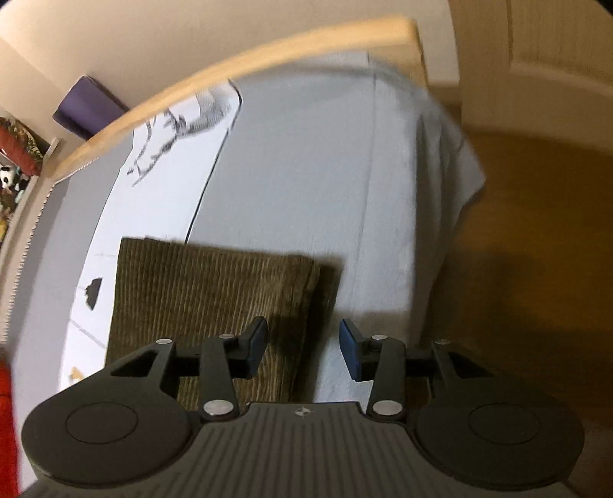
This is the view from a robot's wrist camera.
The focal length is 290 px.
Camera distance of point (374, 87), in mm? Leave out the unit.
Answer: 282
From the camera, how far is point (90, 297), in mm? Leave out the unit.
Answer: 379
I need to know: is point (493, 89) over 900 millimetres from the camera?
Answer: no
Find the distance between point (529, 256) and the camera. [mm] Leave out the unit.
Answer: 540
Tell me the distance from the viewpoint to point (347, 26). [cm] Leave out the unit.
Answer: 31.4
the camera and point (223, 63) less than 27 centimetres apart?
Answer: no
